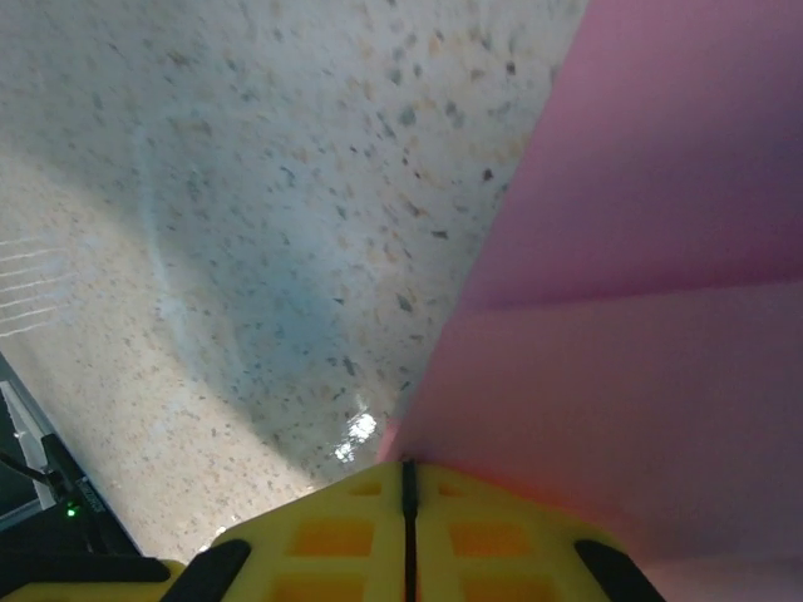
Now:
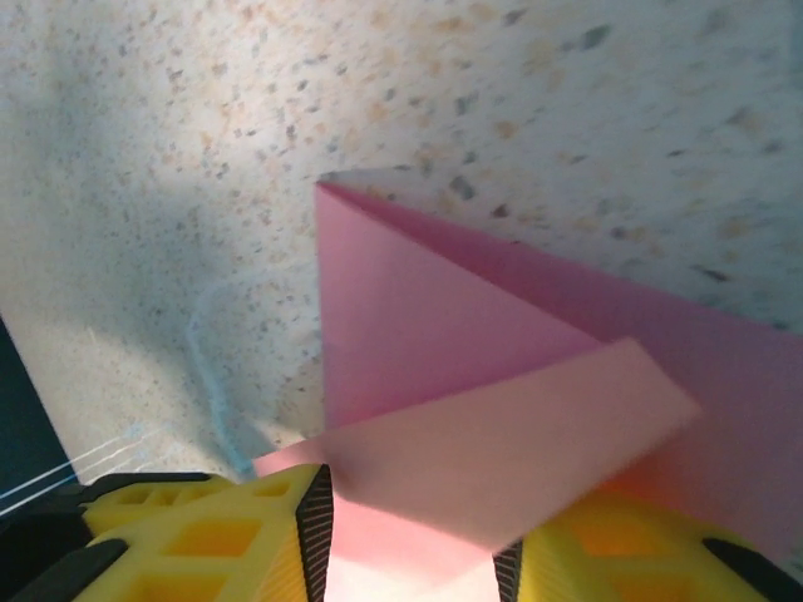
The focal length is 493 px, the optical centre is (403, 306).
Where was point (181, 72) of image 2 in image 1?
out of view
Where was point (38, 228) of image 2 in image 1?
out of view
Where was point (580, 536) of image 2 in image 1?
on the gripper
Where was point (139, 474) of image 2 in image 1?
moved
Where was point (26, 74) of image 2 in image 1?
out of view
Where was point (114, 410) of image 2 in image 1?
[51, 199]
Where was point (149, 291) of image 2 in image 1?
[174, 22]
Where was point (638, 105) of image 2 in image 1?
out of view
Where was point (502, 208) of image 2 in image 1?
moved
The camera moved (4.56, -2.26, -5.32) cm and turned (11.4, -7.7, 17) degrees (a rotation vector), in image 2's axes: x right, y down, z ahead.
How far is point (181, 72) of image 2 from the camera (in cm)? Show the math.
Match in image 1: out of view, so can't triangulate
Depth by eye ≈ 12.4 cm
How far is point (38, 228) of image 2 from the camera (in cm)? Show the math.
Match in image 1: out of view, so can't triangulate
Depth by eye ≈ 28.0 cm
